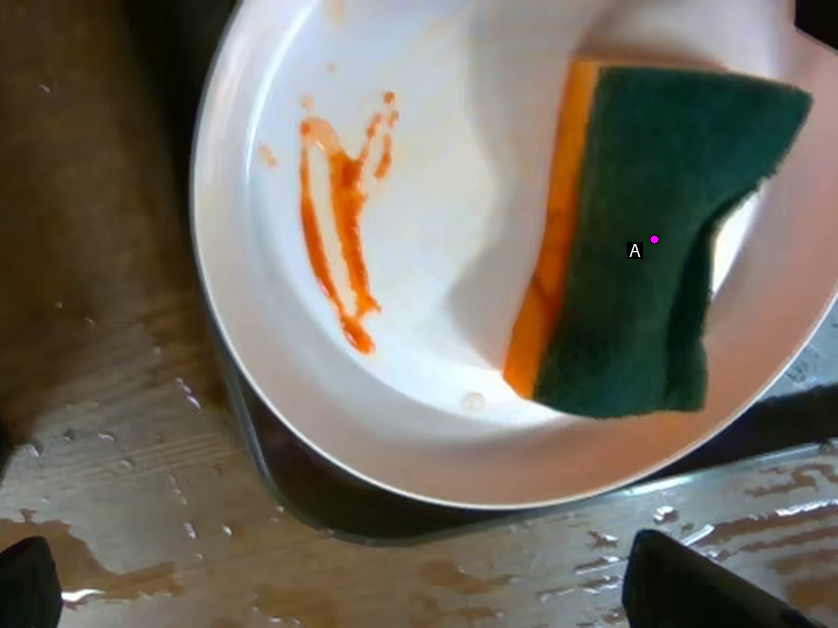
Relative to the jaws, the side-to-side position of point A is 3.3 inches right.
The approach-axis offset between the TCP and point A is 3.7 inches.
